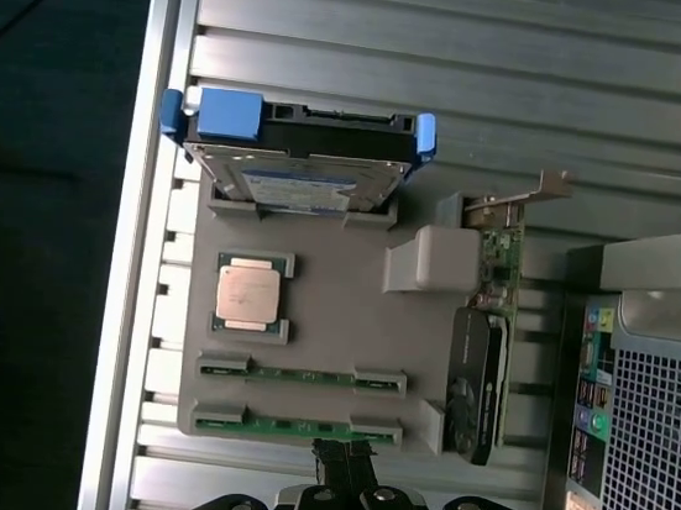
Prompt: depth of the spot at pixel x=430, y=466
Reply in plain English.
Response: The estimated depth of the spot at pixel x=430, y=466 from the camera is 35.6 cm.

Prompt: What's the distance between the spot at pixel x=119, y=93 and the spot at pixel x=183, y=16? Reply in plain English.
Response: A straight line from the spot at pixel x=119, y=93 to the spot at pixel x=183, y=16 would be 95.8 cm long.

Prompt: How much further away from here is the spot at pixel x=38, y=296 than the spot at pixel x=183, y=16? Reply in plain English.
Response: The difference in camera distance, the spot at pixel x=38, y=296 minus the spot at pixel x=183, y=16, is 76.5 cm.

